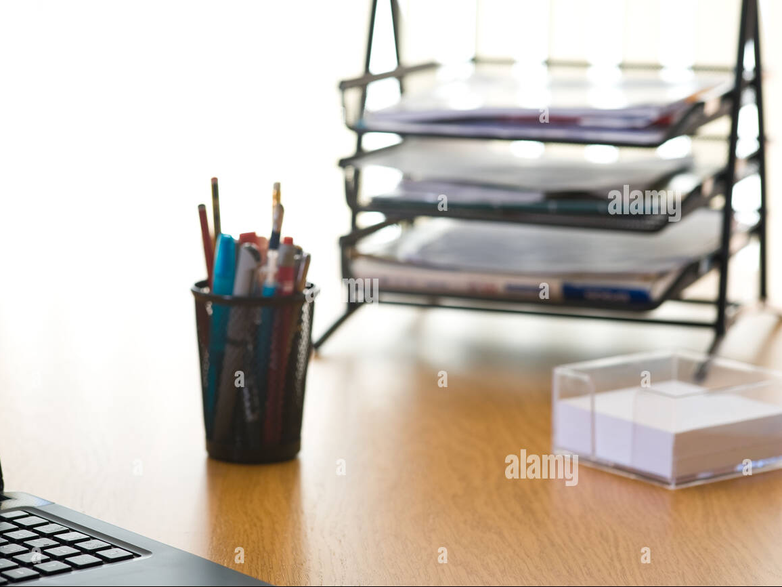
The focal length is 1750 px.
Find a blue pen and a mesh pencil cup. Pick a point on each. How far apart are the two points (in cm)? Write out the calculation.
Blue pen: at (219, 321), depth ≈ 103.5 cm
Mesh pencil cup: at (254, 373), depth ≈ 102.7 cm
Offset in the image plane ≈ 3.7 cm
Depth offset = 103.5 − 102.7 = 0.8 cm
Total distance = √(offset in the image plane² + depth offset²) = √(3.7² + 0.8²) = 3.8 cm
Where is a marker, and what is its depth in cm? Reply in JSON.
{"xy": [236, 345], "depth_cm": 102.7}
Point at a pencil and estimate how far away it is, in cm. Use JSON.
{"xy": [206, 243], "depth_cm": 106.9}
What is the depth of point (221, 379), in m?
1.035
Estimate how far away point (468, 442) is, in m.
1.098
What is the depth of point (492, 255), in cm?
134.0
